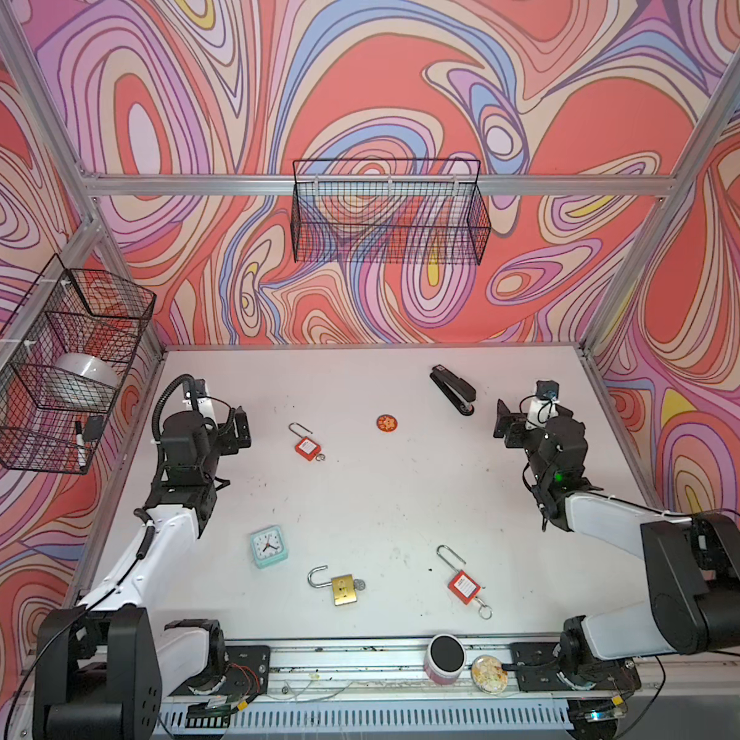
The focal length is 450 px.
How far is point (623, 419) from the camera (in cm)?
114.7
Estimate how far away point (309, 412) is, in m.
1.104
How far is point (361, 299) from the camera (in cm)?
117.1
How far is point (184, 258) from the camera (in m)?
1.072
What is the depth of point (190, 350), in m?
1.262
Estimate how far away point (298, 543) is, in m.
0.909
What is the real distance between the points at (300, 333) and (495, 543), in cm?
72.3
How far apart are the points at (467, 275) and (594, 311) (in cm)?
38.0
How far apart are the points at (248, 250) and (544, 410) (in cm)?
74.1
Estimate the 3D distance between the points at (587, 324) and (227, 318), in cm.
98.3
